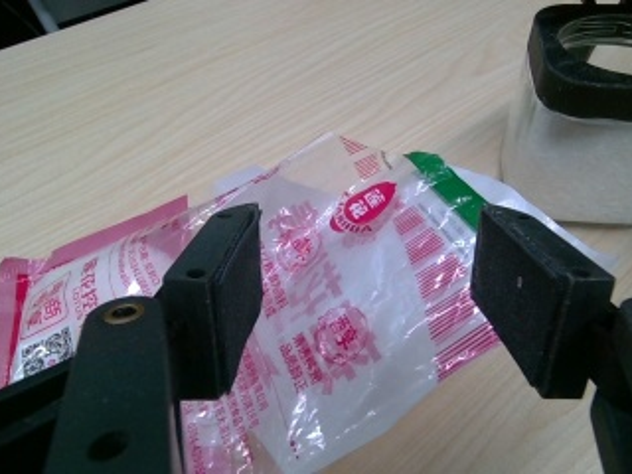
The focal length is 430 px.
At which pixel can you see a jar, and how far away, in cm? (605, 158), 17.8 centimeters
